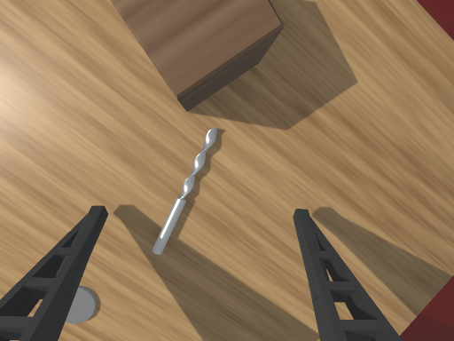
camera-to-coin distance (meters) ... 0.12
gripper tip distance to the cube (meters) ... 0.07
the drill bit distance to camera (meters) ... 0.12
